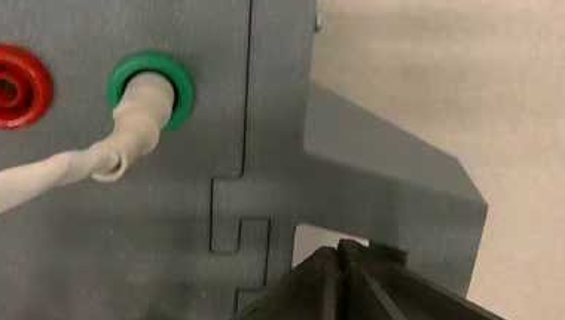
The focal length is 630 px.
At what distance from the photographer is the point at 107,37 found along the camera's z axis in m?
0.110

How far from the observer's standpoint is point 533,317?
9.43 inches

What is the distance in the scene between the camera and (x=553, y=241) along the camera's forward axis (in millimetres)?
224

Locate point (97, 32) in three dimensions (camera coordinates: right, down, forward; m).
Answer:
(-0.032, -0.022, 0.109)

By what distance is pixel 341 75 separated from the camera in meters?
0.191

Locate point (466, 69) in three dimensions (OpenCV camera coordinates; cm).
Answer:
(5.6, -2.8, 19.2)

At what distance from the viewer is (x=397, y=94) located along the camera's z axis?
0.639ft

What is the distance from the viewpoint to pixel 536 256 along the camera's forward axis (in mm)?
226

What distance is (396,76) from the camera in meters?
0.192

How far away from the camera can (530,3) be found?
18.3 centimetres

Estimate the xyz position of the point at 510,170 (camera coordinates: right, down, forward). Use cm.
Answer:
(7.6, 0.3, 20.9)

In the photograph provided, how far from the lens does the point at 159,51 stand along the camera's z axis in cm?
11.1
